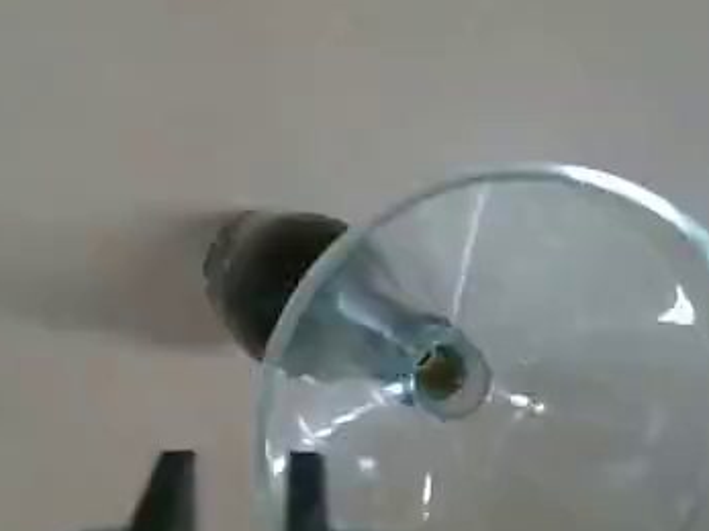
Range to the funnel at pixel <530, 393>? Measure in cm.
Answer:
25.0
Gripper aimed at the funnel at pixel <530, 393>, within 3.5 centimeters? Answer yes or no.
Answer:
no
